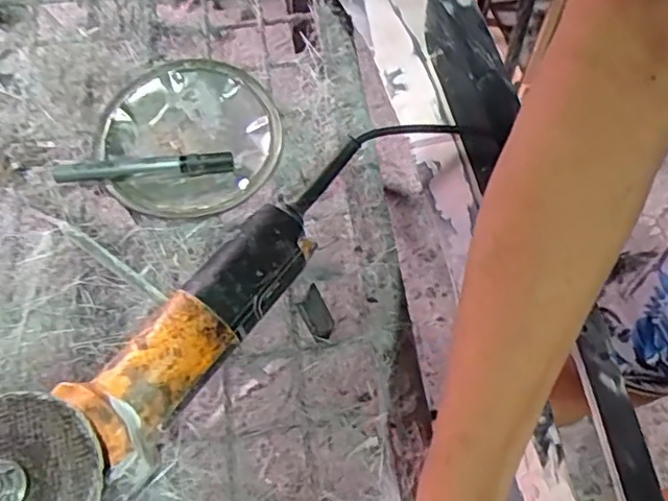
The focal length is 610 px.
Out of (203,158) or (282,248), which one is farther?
(203,158)

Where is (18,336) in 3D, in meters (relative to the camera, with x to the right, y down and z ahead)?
(-0.232, 0.063, 0.450)

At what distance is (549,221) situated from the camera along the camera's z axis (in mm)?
271

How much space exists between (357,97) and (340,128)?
37 mm

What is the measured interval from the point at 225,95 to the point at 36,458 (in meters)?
0.33

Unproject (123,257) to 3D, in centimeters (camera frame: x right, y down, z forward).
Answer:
(-16.7, 0.5, 48.5)

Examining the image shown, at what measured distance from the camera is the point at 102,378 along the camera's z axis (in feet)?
1.24

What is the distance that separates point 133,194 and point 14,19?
0.25 metres

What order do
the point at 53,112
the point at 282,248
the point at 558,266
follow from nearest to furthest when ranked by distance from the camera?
the point at 558,266 < the point at 282,248 < the point at 53,112

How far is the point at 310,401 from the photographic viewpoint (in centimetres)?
42.8

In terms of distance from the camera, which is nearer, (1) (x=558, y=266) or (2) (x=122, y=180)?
(1) (x=558, y=266)

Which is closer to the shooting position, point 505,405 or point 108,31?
point 505,405

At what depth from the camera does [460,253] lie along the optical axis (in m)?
0.43

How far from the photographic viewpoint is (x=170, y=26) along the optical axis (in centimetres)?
58.8

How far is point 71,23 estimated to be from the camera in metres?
0.59

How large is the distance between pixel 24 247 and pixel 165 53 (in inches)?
8.82

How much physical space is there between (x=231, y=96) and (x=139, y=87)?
0.261 ft

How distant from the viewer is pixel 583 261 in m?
0.28

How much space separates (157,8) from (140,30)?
3.3 cm

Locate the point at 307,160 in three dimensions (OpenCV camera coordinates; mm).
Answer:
(-23, -76, 518)

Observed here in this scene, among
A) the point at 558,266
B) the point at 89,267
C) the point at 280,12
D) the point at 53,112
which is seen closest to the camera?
the point at 558,266

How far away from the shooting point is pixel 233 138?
0.52 metres

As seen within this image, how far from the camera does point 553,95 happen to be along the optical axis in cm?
26.3
